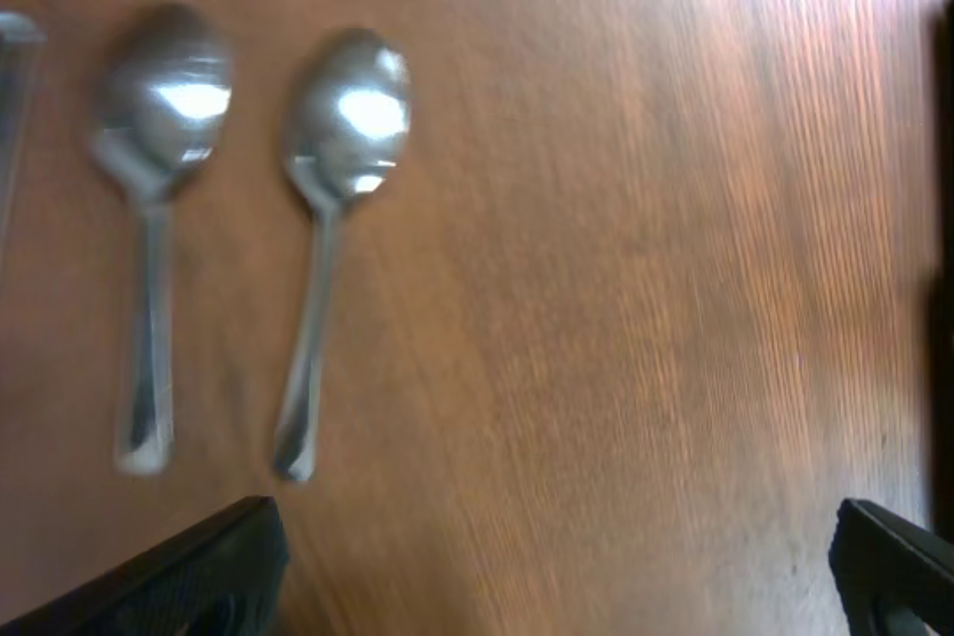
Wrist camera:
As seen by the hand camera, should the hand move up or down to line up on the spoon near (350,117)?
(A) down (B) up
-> (B) up
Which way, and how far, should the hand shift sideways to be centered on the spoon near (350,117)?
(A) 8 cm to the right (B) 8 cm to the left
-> (B) 8 cm to the left
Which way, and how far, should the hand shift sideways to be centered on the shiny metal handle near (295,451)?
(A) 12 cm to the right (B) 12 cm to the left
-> (B) 12 cm to the left
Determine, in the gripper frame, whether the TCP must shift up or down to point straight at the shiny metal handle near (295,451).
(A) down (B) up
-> (A) down
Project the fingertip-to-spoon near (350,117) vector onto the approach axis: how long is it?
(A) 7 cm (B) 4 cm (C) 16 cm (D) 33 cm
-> (C) 16 cm
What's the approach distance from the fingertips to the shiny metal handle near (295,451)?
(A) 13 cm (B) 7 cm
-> (A) 13 cm
